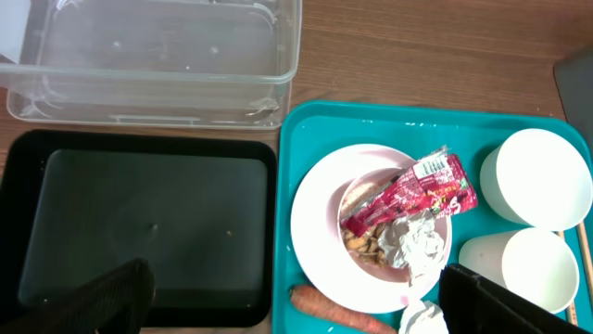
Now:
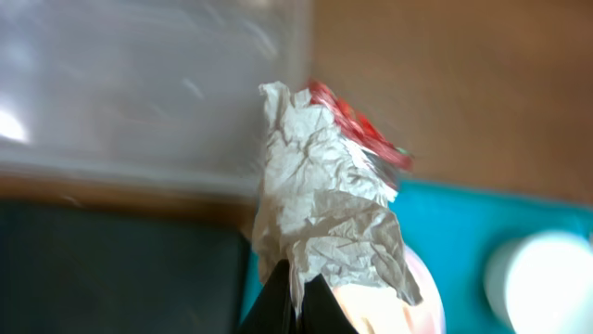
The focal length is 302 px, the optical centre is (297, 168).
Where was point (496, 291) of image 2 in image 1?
[485, 177]
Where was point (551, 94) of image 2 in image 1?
[497, 26]
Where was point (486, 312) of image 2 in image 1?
[483, 203]
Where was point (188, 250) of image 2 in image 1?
[214, 173]
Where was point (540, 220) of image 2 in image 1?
[512, 123]
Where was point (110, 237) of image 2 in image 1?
[146, 168]
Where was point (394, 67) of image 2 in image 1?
[365, 17]
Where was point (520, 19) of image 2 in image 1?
out of view
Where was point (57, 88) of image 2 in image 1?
[95, 55]
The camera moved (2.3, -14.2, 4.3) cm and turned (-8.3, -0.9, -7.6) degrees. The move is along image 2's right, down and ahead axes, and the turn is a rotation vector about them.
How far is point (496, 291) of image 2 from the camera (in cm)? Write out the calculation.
In image 1: (485, 177)
Lens distortion: small
Corrected for the turn = (485, 177) rotated by (8.3, 0.9, 7.6) degrees = (492, 159)
Shift in y = 159 − 291 = -132 px
Pixels from centre = 159 − 168 = -9 px
Depth = (focal length × move down − pixels from centre × move ahead) ÷ shift = (302 × (-14.2) − (-9) × 4.3) ÷ (-132) = (-4288.4 − (-38.7)) ÷ (-132) = -4249.7 ÷ (-132) = 32.2 cm
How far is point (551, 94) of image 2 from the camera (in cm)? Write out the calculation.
In image 1: (497, 26)
Lens distortion: small
Corrected for the turn = (497, 26) rotated by (8.3, 0.9, 7.6) degrees = (542, -2)
Shift in y = -2 − 94 = -96 px
Pixels from centre = -2 − 168 = -170 px
Depth = (focal length × move down − pixels from centre × move ahead) ÷ shift = (302 × (-14.2) − (-170) × 4.3) ÷ (-96) = (-4288.4 − (-731)) ÷ (-96) = -3557.4 ÷ (-96) = 37.1 cm
